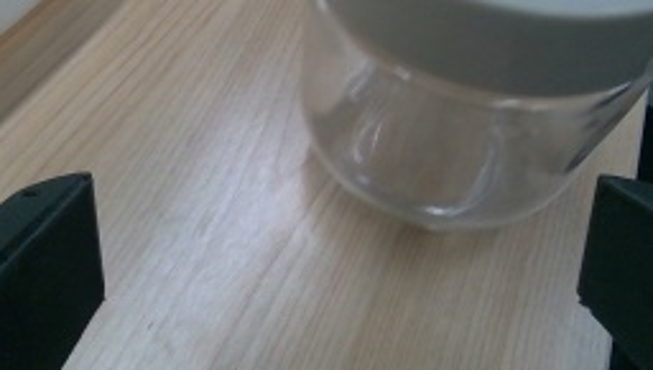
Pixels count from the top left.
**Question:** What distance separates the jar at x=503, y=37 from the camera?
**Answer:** 9.2 cm

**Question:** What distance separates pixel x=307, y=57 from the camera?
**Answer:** 19.2 cm

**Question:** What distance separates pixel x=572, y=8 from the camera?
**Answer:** 8.8 cm

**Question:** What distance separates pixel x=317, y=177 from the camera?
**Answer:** 17.4 cm

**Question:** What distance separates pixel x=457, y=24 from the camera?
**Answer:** 9.3 cm

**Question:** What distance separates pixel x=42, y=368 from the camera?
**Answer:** 7.4 cm

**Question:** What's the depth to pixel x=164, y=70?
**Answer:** 19.4 cm

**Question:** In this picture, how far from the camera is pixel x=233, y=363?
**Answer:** 14.2 cm

